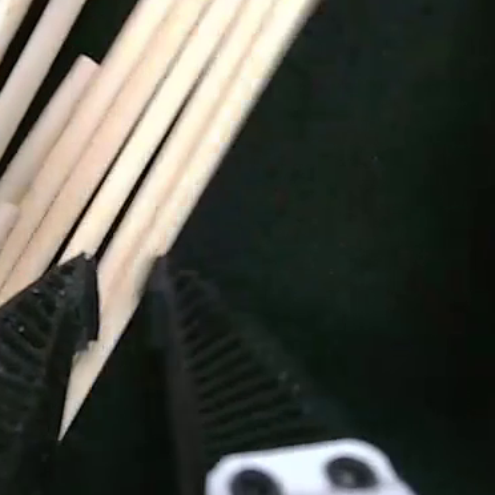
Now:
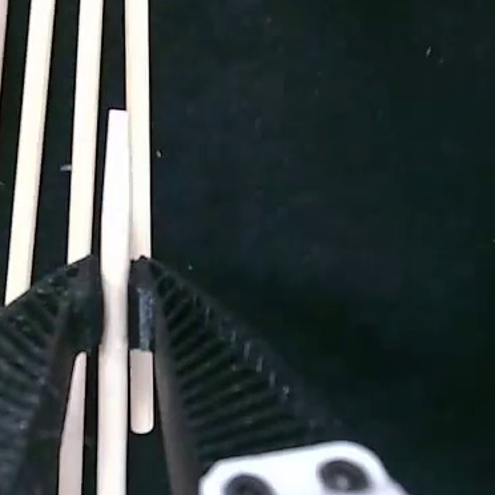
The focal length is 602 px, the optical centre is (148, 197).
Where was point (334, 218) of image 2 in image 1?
[410, 398]
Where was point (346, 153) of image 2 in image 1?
[445, 331]
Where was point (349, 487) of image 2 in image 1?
on the gripper
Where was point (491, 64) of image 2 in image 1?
out of view
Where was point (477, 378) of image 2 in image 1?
out of view
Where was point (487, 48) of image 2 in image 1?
out of view
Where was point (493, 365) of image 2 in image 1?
out of view
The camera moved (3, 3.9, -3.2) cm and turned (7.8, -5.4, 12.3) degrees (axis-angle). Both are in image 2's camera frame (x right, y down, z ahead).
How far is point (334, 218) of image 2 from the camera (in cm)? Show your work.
Same point in image 1: (410, 398)
Lens distortion: small
Corrected for the turn = (410, 398) rotated by (-7.8, 5.4, -12.3) degrees = (547, 432)
Disparity in y = 432 - 218 = 214 px
Pixels from centre = 432 - 197 = 235 px
Depth = (focal length * move down - pixels from centre * move ahead) / disparity = (602 * 3.9 - 235 * (-3.2)) / 214 = (2347.8 - (-752)) / 214 = 3099.8 / 214 = 14.5 cm
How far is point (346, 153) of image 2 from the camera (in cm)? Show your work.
Same point in image 1: (445, 331)
Lens distortion: small
Corrected for the turn = (445, 331) rotated by (-7.8, 5.4, -12.3) degrees = (564, 350)
Disparity in x = 564 - 346 = 218 px
Pixels from centre = 564 - 148 = 416 px
Depth = (focal length * move right - pixels from centre * move ahead) / disparity = (602 * 3 - 416 * (-3.2)) / 218 = (1806 - (-1331.2)) / 218 = 3137.2 / 218 = 14.4 cm
